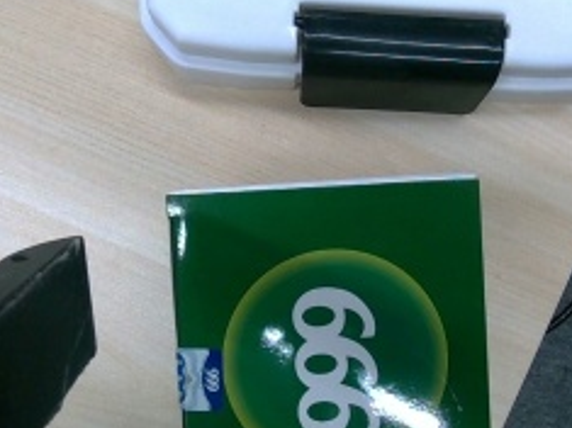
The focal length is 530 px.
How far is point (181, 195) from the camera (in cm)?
12.5
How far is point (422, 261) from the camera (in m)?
0.127
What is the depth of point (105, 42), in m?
0.199
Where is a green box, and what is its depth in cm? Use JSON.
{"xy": [329, 324], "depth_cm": 12.6}
